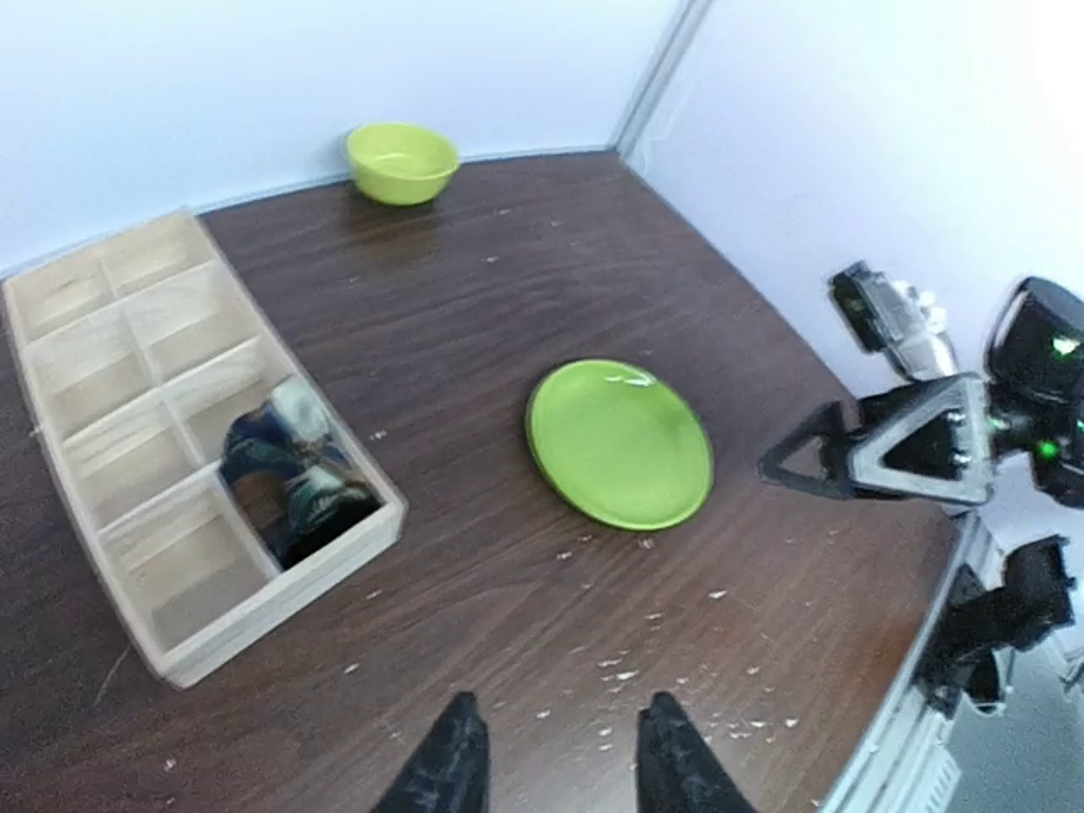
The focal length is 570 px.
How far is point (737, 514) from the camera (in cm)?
45.6
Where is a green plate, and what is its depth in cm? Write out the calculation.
Location: (619, 444)
Endpoints: (550, 374), (690, 514)
Span in pixels = √((690 - 550)² + (514 - 374)²) = 198 px
Real span ≈ 15.3 cm
Depth = focal length · real span / span in pixels = 570 · 15.3 / 198 = 44.0 cm
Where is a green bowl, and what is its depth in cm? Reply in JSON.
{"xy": [397, 151], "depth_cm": 53.7}
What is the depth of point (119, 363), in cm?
32.6
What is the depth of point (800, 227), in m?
0.676
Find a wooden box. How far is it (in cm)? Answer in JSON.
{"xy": [99, 356], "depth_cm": 31.0}
